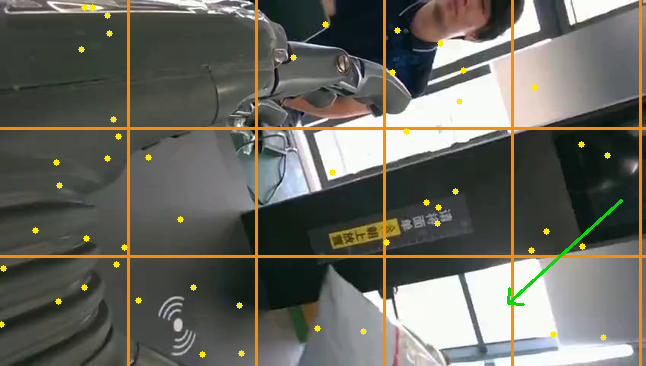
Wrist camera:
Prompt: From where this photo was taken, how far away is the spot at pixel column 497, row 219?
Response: In this image, the depth of the spot at pixel column 497, row 219 is roughly 15.8 inches.

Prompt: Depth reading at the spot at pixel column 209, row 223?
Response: The image puts the spot at pixel column 209, row 223 at a depth of 16.4 inches.

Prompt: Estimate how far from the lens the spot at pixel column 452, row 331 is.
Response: The depth of the spot at pixel column 452, row 331 is 115.7 inches.

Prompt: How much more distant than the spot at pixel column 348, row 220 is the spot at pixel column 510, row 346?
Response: The spot at pixel column 510, row 346 sits deeper in the scene than the spot at pixel column 348, row 220, by 91.1 inches.

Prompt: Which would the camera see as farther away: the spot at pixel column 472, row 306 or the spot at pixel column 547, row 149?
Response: Of the spot at pixel column 472, row 306 and the spot at pixel column 547, row 149, the more distant from the viewpoint is the spot at pixel column 472, row 306.

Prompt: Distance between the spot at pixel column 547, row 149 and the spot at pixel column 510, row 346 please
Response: Measured point to point, the spot at pixel column 547, row 149 and the spot at pixel column 510, row 346 are 120.6 inches apart.

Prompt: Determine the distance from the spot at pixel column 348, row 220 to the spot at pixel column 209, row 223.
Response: The spot at pixel column 209, row 223 lies at a distance from the spot at pixel column 348, row 220 of about 7.1 inches.

